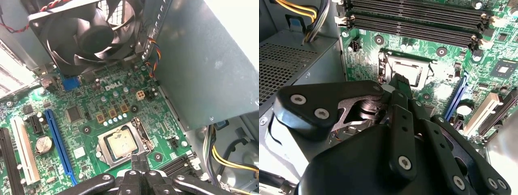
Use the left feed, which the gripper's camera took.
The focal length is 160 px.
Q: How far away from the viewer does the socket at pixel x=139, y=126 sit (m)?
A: Around 0.233 m.
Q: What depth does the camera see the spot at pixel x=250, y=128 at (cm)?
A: Around 25.5 cm.
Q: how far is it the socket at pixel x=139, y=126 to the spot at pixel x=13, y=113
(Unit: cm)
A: Around 18.1 cm.
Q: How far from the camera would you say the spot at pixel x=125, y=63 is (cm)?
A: Around 24.4 cm.
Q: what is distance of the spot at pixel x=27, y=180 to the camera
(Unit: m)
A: Around 0.186 m.
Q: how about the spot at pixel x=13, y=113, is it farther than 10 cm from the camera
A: Yes.
